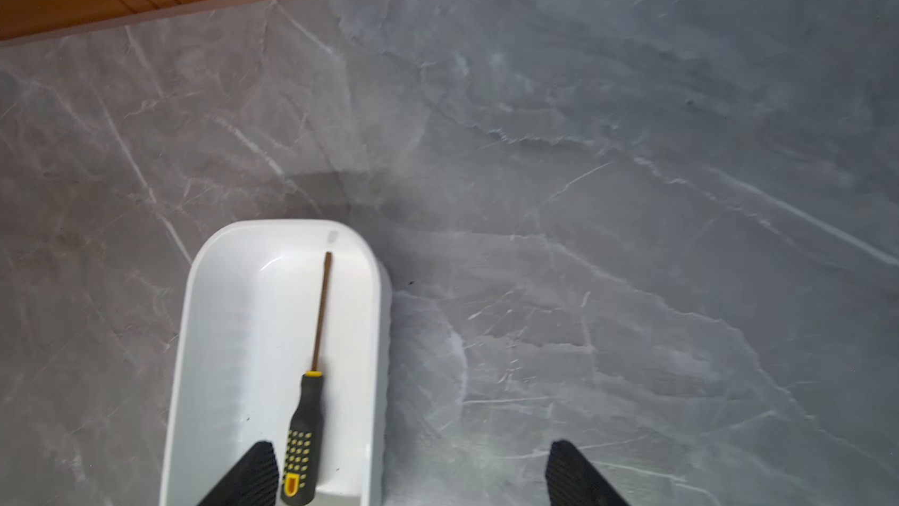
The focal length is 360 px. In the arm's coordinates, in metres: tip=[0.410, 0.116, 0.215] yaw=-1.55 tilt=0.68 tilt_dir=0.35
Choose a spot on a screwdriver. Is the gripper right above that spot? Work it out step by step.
Screwdriver: pixel (307, 421)
Spot straight below the gripper: (480, 367)
Error right in the image ≈ -0.139 m
Error up in the image ≈ -0.040 m
Image right, in the arm's axes = (cos(yaw), sin(yaw)) = (cos(-1.55), sin(-1.55)) = (0.021, -1.000)
Image up, in the arm's axes = (-sin(yaw), cos(yaw)) = (1.000, 0.021)
Move = error right × image right + error up × image up = -0.139 × (0.021, -1.000) + (-0.040) × (1.000, 0.021) = (-0.043, 0.138) m
New position = tip + move = (0.410, 0.116) + (-0.043, 0.138) = (0.367, 0.254) m
Distance to move = √((-0.043)² + 0.138²) = 0.145 m
Lined up (within 0.02 m)? 0.145 ≥ 0.02, so no
